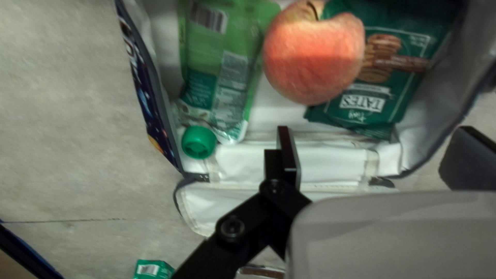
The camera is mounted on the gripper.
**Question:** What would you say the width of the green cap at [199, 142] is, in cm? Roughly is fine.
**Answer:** 3

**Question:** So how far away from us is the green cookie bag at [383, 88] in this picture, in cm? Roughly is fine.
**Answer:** 24

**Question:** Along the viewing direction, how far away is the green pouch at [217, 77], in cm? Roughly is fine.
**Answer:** 23

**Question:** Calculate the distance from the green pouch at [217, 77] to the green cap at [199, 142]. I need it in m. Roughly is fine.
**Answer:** 0.06

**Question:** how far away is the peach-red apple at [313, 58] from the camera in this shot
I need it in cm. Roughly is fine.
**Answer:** 17

